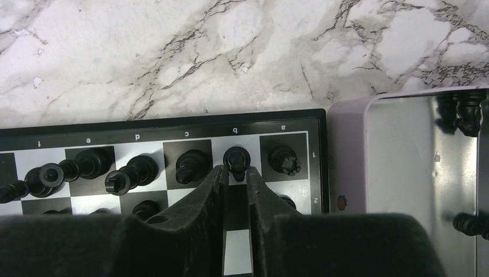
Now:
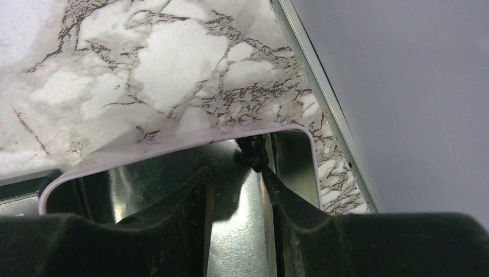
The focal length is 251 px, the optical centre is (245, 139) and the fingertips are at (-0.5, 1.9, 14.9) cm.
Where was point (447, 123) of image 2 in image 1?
out of view
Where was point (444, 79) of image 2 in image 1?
out of view
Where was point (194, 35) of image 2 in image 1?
[424, 20]
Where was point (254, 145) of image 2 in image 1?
[470, 112]
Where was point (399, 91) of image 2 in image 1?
out of view
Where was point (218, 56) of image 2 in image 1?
[441, 37]
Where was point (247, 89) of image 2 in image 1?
[460, 67]
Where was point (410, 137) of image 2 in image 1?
out of view
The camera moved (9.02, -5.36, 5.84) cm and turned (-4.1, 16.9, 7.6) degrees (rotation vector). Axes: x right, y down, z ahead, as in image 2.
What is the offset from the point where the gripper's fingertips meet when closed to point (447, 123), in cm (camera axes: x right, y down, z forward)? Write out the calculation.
Match in image 1: out of view, so can't triangulate
Depth ≈ 16.2 cm
Right of the camera ≈ 13.2 cm
Down from the camera ≈ -1.1 cm
From the fingertips = (right, down, depth) - fingertips = (13.2, -1.1, 16.2) - (-0.5, 1.9, 14.9) = (13.7, -3.0, 1.3) cm
If I closed now, would that point be between the fingertips? no
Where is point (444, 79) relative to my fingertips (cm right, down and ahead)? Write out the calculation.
Match in image 1: out of view, so can't triangulate
Depth ≈ 14.8 cm
Right of the camera ≈ 11.9 cm
Down from the camera ≈ -3.6 cm
From the fingertips = (right, down, depth) - fingertips = (11.9, -3.6, 14.8) - (-0.5, 1.9, 14.9) = (12.4, -5.5, -0.1) cm
If I closed now, would that point be between the fingertips? no
